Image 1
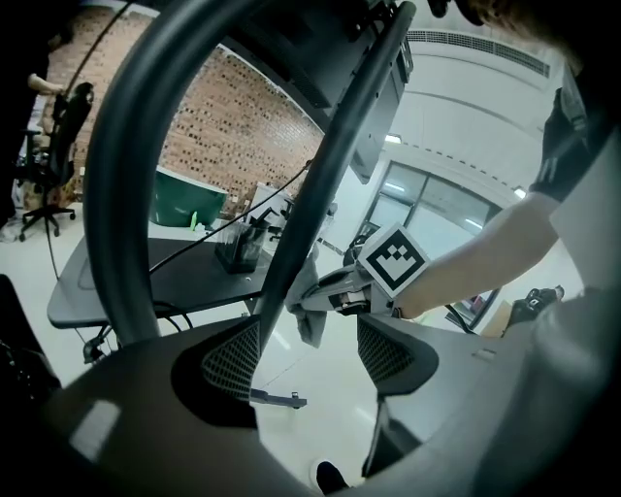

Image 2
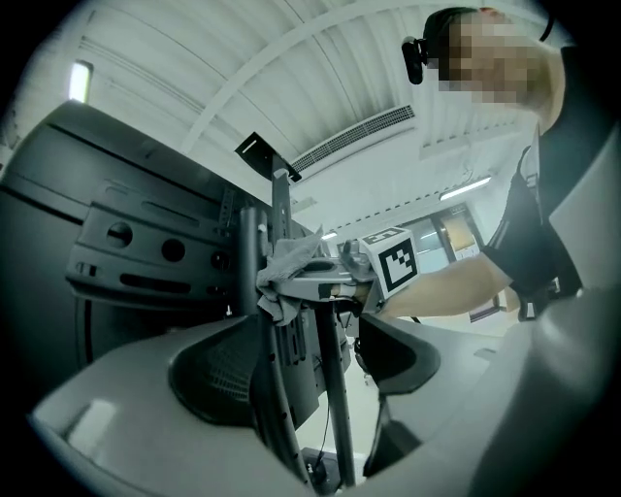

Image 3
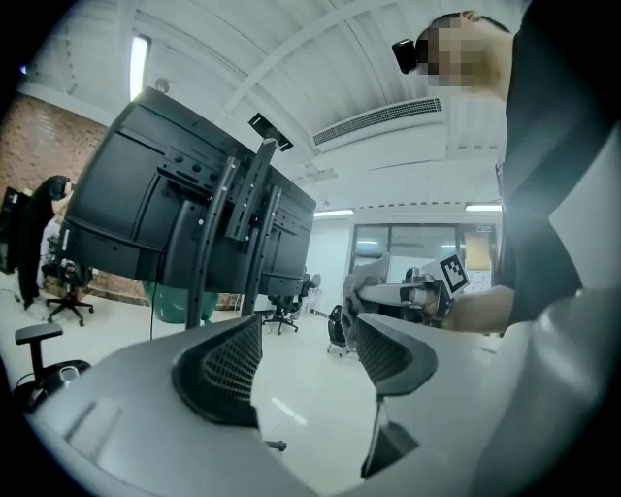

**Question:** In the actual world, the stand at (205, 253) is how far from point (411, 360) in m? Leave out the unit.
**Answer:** 0.50

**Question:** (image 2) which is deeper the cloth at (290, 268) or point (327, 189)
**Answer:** point (327, 189)

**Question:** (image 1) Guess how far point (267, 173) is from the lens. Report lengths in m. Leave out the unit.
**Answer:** 2.52

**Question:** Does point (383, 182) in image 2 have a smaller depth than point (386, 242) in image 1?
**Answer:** No

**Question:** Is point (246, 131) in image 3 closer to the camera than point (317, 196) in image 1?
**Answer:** No

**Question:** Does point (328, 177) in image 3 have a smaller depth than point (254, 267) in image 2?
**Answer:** No

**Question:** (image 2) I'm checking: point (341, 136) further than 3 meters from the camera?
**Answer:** No

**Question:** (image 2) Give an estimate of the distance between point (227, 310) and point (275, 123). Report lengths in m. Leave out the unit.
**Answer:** 1.65

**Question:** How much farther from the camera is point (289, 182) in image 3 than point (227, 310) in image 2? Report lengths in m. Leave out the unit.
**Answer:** 0.68

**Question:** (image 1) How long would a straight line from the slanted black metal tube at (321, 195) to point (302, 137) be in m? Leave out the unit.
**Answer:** 3.23

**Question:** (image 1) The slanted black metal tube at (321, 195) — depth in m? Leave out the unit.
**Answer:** 0.20

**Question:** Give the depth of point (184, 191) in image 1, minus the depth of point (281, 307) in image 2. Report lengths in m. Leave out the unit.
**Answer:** 1.06

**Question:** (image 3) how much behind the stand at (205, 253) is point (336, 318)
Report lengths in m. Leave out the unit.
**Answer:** 1.67

